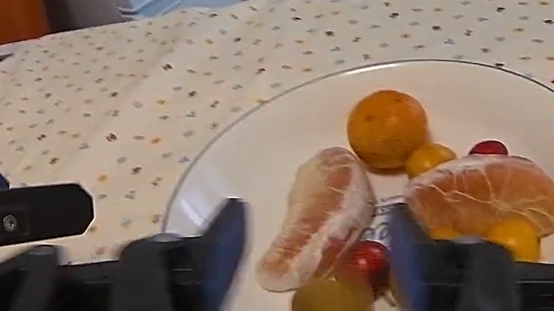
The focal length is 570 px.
[request] The peeled tangerine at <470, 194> stays put; if you carried the pale pomelo segment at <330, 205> there, would you move it right or left across the image?
[reply] right
[request] If the robot picked up the white plate at <474, 101>, would it need to carry it left or right to reach the small round fruit at <384, 126>?
[reply] left
[request] Considering only the image's vertical axis, to reach the small round fruit at <384, 126>, which way does the peeled tangerine need to move?
[reply] up
[request] Is the small round fruit at <384, 126> narrower than 19 mm or not? Return a boolean.
[reply] false
[request] Judging by the image, which way, down or up, should the small round fruit at <384, 126> go to reach the pale pomelo segment?
[reply] down
